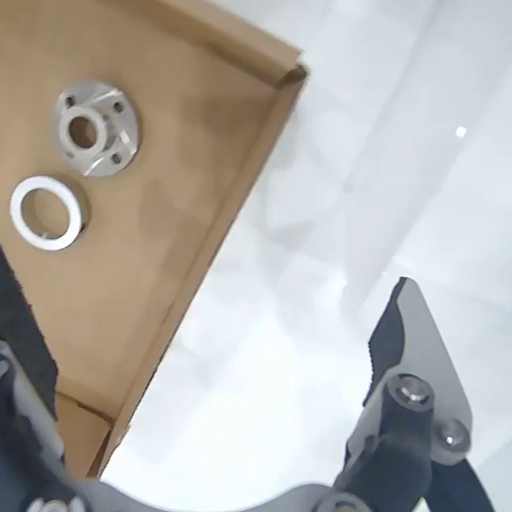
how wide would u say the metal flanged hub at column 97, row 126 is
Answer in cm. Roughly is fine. Around 5 cm across.
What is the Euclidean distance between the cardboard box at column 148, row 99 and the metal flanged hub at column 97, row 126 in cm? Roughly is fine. About 3 cm.
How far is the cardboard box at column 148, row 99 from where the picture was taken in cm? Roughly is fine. The depth is 23 cm.
